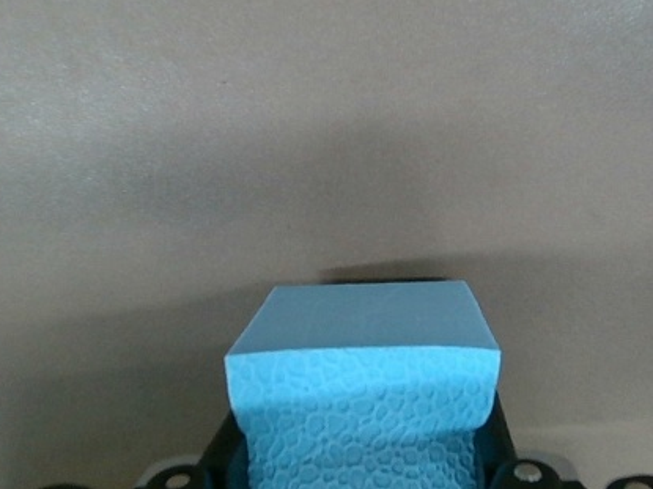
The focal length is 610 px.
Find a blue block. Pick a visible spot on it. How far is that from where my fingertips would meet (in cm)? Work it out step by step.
Where the fingertips would meet: at (368, 419), depth ≈ 16.4 cm
Blue block: at (361, 384), depth ≈ 13.1 cm
Forward = object depth − fingertip depth = 13.1 − 16.4 = -3.3 cm
Right of the fingertips ≈ 0.1 cm
Down from the fingertips ≈ -1.9 cm
Total distance = √(forward² + right² + down²) = √((-3.3)² + 0.1² + (-1.9)²) = 3.8 cm
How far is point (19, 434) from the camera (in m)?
0.226
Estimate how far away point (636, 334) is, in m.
0.199
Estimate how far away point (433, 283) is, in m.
0.182
